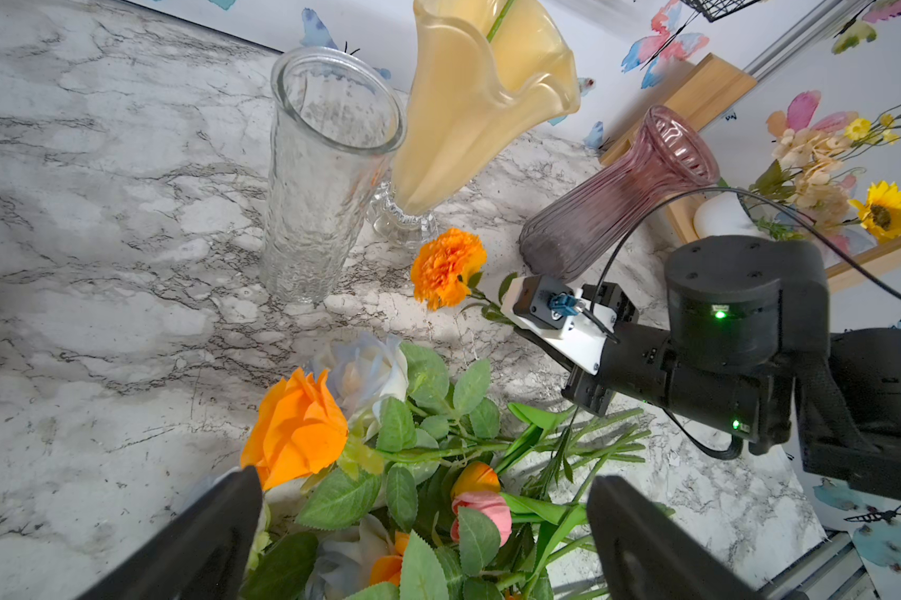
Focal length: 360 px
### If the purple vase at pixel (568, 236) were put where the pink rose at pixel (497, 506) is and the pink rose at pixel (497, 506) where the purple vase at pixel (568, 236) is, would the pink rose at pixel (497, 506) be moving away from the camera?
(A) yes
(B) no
A

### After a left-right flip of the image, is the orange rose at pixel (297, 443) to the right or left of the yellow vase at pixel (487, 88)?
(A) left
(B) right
B

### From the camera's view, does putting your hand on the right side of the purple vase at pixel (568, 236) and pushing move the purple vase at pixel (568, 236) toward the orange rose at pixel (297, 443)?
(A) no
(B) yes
B

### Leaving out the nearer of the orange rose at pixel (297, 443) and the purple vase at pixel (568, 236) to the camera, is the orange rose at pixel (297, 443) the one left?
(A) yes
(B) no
B

